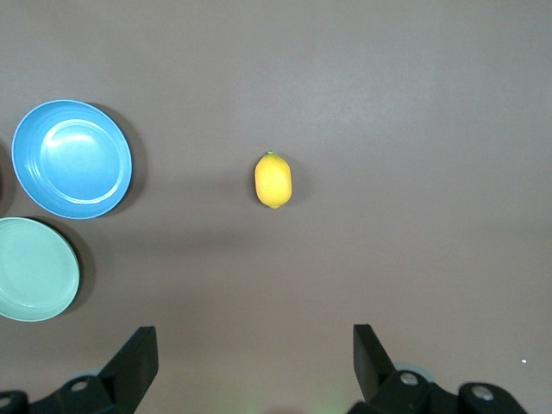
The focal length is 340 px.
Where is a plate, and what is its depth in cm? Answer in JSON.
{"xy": [72, 159], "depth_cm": 55.5}
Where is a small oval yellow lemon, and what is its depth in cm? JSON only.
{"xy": [272, 172], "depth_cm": 51.5}
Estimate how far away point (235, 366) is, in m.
0.644
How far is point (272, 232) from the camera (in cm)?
59.1
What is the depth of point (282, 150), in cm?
56.4
